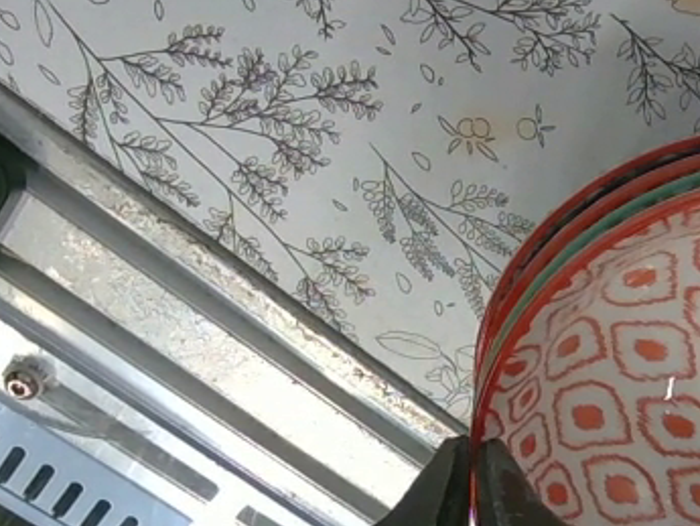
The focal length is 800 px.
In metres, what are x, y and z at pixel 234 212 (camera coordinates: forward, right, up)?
(0.242, -0.033, 0.014)

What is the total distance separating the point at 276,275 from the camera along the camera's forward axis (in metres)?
0.247

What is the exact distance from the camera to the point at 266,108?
230mm

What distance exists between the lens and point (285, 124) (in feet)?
0.757

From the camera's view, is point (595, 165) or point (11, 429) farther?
point (11, 429)

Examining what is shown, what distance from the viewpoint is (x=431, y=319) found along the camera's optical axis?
0.243m

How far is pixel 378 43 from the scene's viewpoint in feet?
0.718

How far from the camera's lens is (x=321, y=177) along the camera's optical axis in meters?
0.234

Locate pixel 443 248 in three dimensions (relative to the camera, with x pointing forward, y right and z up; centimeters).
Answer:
(23.5, 2.8, 0.4)

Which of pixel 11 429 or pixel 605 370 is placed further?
pixel 11 429

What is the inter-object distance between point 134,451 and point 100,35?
5.21 inches

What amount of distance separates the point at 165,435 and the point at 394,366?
0.269 ft

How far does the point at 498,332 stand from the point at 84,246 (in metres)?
0.149

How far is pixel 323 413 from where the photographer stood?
0.855 ft

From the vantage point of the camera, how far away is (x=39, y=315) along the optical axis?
26.5 centimetres

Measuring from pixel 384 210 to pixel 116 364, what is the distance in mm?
102

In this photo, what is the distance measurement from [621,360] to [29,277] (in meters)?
0.181

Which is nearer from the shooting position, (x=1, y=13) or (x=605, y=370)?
(x=605, y=370)

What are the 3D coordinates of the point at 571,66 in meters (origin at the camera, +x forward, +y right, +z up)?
(0.211, 0.059, 0.052)

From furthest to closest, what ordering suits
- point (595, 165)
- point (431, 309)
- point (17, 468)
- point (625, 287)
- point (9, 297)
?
point (17, 468) > point (9, 297) > point (431, 309) > point (595, 165) > point (625, 287)

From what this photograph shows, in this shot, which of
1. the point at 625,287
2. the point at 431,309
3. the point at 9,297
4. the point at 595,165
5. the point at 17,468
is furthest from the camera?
the point at 17,468

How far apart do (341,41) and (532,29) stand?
0.166ft

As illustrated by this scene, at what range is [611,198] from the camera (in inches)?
5.84
